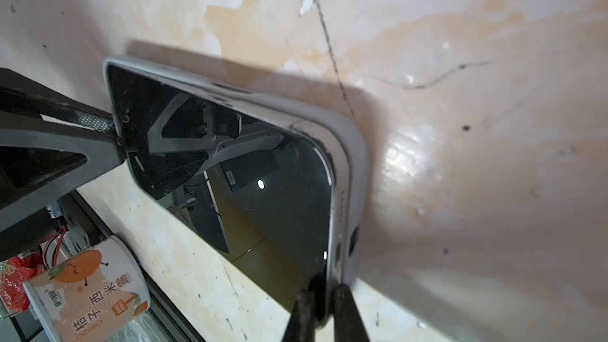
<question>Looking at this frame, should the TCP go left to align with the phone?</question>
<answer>yes</answer>
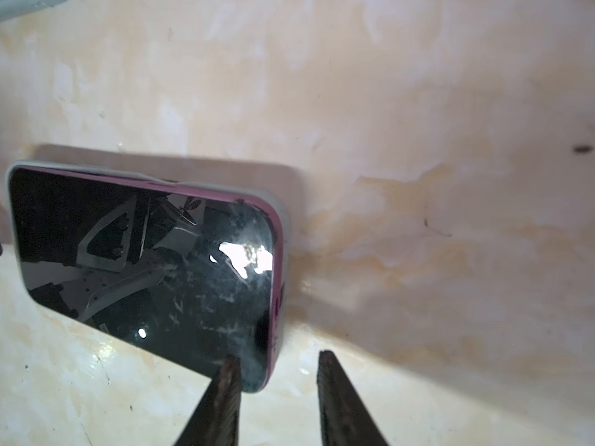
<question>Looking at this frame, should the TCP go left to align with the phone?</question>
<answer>yes</answer>
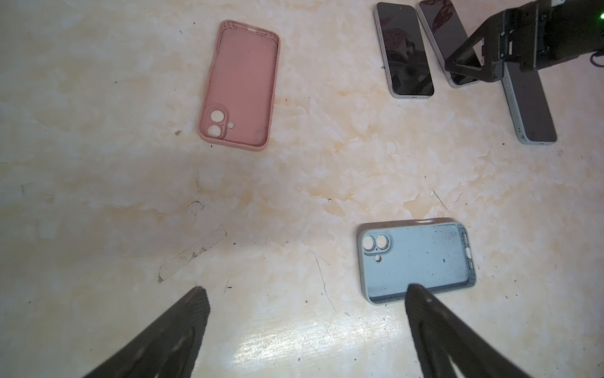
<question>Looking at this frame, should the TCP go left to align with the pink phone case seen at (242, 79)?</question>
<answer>yes</answer>
